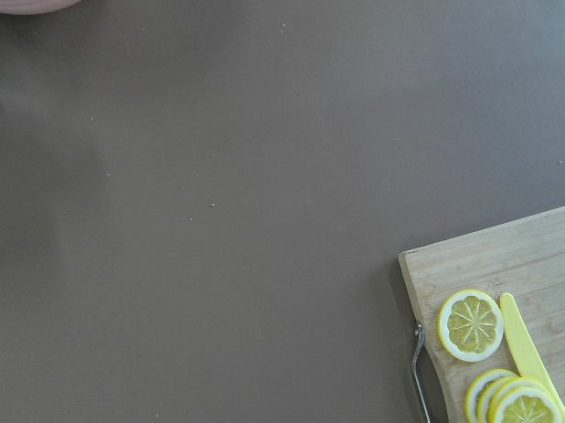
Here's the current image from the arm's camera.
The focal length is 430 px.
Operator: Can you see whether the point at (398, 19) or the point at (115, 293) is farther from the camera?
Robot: That would be the point at (398, 19).
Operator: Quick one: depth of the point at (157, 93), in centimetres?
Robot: Estimated at 37.5cm.
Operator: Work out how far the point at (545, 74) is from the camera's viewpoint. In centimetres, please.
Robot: Somewhere near 42.5cm.
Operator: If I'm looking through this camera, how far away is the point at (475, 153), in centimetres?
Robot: Roughly 40.1cm from the viewpoint.
